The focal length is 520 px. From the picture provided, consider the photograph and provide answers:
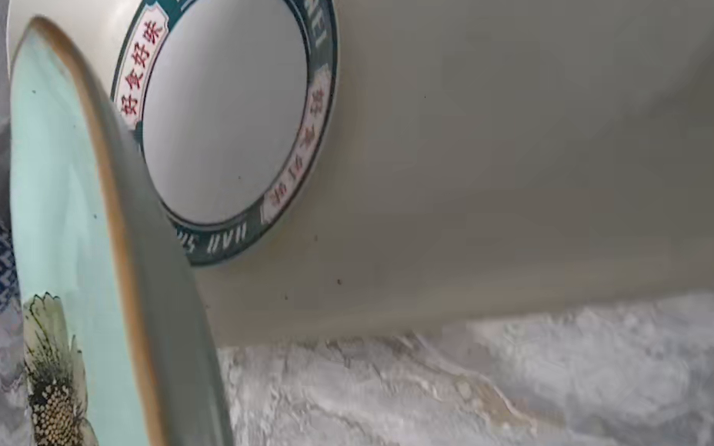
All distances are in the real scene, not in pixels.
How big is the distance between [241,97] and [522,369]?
20.0cm

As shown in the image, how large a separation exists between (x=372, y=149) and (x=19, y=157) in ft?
0.520

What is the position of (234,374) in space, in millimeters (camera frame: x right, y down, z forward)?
(-73, 84, 295)

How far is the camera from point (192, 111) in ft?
1.074

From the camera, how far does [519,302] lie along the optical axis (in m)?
0.230

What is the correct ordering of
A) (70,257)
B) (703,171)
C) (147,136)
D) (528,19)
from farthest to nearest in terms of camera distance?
(147,136) → (528,19) → (703,171) → (70,257)

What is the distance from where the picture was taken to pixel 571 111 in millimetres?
227

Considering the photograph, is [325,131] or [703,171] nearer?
[703,171]

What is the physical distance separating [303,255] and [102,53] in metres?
0.224

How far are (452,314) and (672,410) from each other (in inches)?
3.05

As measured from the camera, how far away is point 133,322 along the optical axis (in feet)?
0.246

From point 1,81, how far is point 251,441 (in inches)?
17.21

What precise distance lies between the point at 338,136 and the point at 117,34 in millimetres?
207

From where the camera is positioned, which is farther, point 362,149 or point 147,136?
point 147,136

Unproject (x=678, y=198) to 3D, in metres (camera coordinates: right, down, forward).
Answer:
(0.103, -0.005, 0.211)

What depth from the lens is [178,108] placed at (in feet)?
1.093

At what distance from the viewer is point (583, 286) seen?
0.723 feet

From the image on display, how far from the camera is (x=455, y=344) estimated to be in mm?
239

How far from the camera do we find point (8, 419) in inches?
16.89

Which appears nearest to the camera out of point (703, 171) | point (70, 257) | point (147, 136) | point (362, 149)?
point (70, 257)

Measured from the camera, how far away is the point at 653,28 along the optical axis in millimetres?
219

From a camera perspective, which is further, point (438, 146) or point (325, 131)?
point (325, 131)

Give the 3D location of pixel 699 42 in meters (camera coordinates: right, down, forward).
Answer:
(0.106, -0.053, 0.213)
